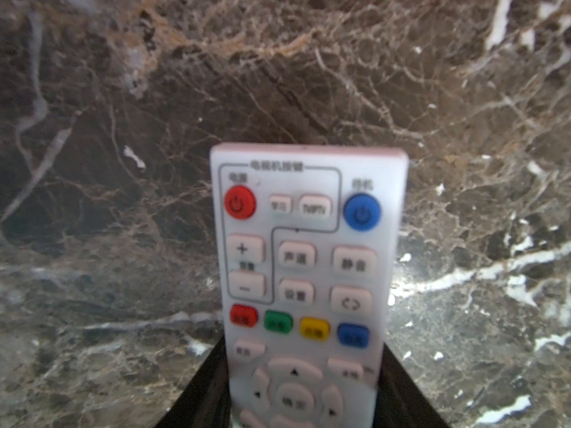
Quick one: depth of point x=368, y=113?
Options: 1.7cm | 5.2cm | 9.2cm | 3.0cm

9.2cm

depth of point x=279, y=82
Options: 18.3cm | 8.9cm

8.9cm

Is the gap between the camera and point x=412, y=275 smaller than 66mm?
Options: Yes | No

No

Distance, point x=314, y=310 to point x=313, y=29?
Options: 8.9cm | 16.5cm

8.9cm

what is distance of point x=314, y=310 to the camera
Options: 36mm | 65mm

65mm

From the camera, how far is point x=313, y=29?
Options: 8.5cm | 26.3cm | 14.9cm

8.5cm

